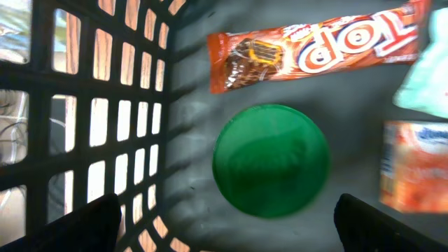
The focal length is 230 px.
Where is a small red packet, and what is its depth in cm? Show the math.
Location: (295, 52)
Opposite edges: (210, 62), (417, 30)
Apparent size = sqrt((417 - 210)^2 + (62 - 30)^2) = 209 px
Real size: about 17.1 cm
Distance = focal length * real size / apparent size = 230 * 17.1 / 209 = 18.8 cm
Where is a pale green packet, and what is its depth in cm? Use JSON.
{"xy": [422, 94], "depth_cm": 18.6}
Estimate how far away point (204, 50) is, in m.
0.20
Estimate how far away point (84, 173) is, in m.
0.12
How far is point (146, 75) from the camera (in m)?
0.17
